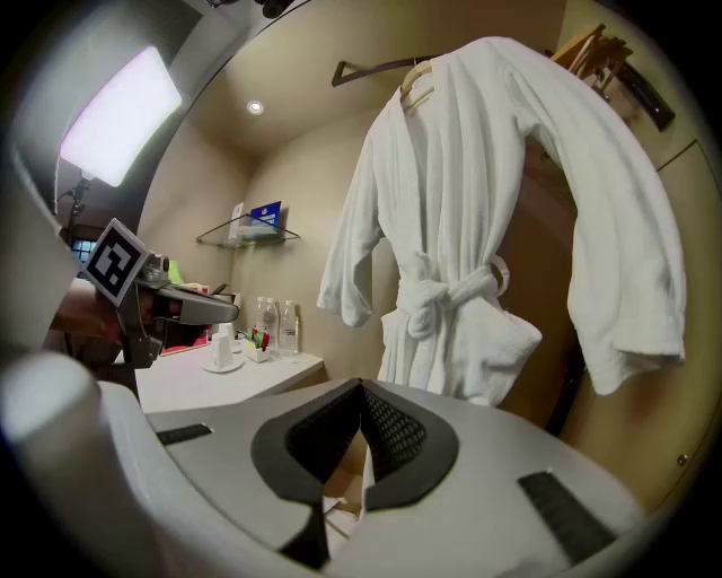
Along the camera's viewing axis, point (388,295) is 0.54 m out.
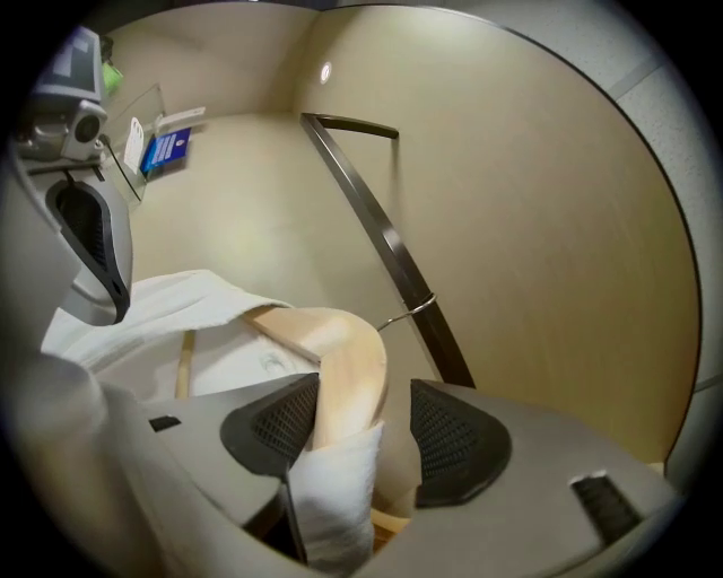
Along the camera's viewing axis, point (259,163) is 0.44 m out.
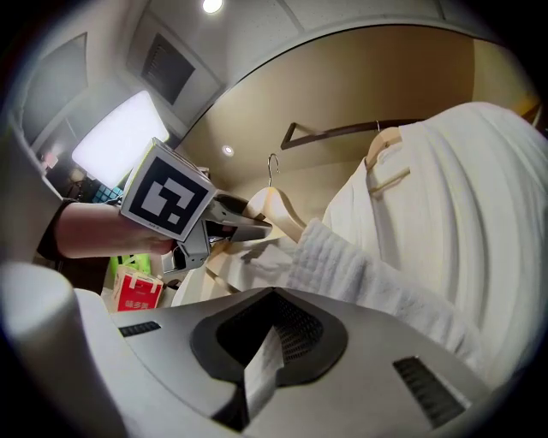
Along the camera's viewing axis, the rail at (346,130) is 0.31 m out.
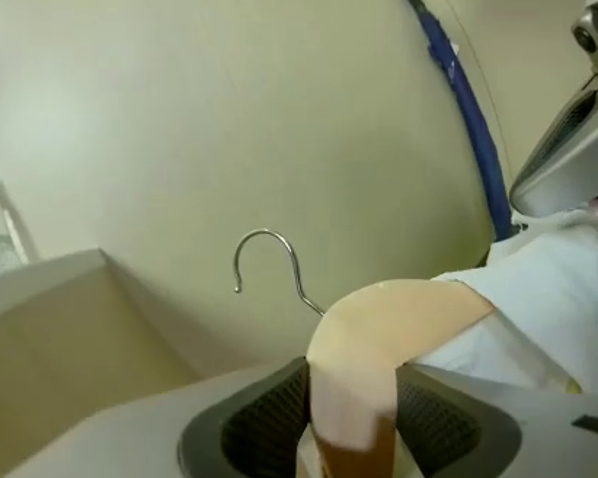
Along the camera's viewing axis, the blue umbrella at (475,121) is 0.42 m out.
